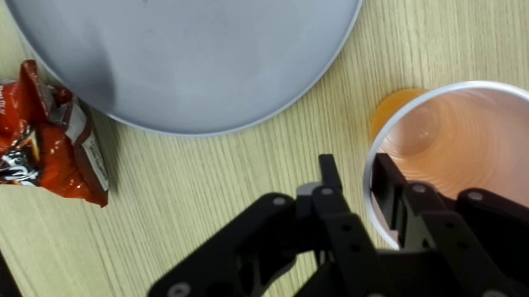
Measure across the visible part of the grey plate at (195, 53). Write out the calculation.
Actual span ~ 22.2 cm
Opposite edges: (37, 58), (334, 58)
Span in pixels = 334 - 37 = 297 px
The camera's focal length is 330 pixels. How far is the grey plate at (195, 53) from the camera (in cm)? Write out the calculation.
Distance = focal length * actual span / span in pixels = 330 * 22.2 / 297 = 24.7 cm
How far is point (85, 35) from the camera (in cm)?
25.8
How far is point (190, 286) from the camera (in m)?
0.083
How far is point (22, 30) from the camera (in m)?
0.247
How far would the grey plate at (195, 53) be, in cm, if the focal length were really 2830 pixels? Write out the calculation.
Distance = focal length * actual span / span in pixels = 2830 * 22.2 / 297 = 211.5 cm
